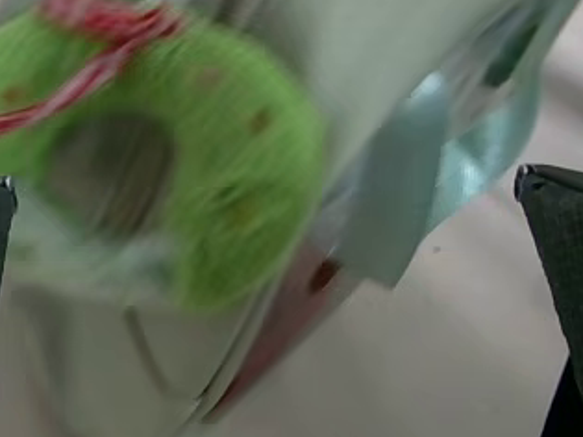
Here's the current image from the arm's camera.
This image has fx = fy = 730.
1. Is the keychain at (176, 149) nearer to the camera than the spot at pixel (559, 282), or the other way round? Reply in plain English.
Between the spot at pixel (559, 282) and the keychain at (176, 149), the lens is nearest to the spot at pixel (559, 282).
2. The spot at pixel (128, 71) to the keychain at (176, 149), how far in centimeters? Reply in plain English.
The spot at pixel (128, 71) and the keychain at (176, 149) sit about 1.9 centimetres from each other.
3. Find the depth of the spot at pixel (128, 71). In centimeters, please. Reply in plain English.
The spot at pixel (128, 71) is at a depth of 14.5 centimetres.
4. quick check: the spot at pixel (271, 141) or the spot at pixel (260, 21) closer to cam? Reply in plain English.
The spot at pixel (271, 141) and the spot at pixel (260, 21) differ in depth, and the closer of them is the spot at pixel (271, 141).
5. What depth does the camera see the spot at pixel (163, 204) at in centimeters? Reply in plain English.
The image puts the spot at pixel (163, 204) at a depth of 15.1 centimetres.
